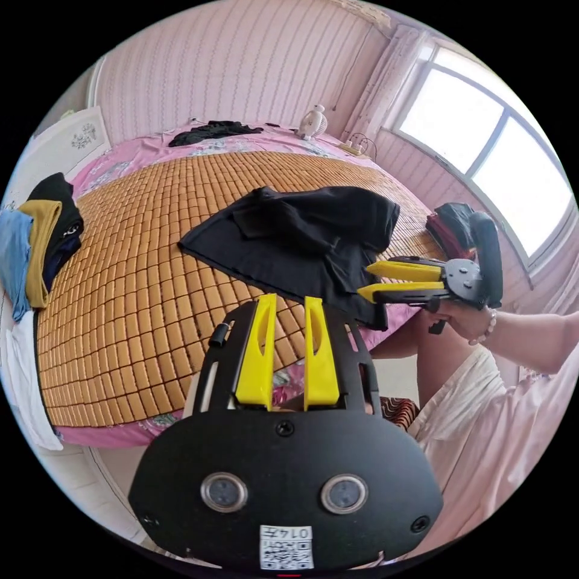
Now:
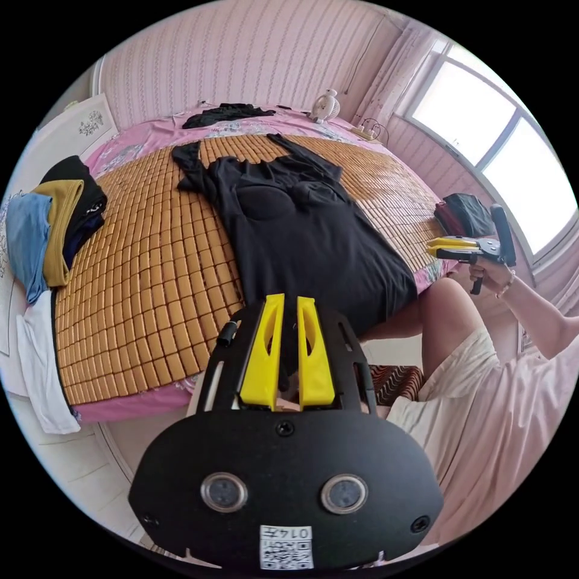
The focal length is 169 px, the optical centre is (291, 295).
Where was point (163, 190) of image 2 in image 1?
[137, 212]
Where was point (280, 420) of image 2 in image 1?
on the gripper
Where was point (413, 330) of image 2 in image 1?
[408, 354]
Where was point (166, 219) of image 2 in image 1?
[134, 245]
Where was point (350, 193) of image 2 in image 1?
hidden
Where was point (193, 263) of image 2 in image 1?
[156, 295]
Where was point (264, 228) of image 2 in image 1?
[233, 254]
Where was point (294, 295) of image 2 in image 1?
hidden
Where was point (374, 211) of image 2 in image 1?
hidden
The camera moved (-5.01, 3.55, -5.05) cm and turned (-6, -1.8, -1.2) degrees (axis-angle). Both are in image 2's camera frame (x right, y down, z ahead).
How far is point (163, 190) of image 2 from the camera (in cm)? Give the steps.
Match in image 1: (137, 212)
Lens distortion: too large to triangulate
Depth ~ 41.2 cm
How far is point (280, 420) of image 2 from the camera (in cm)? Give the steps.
Match in image 1: it moves with the camera, so can't triangulate
Depth ~ 4.9 cm
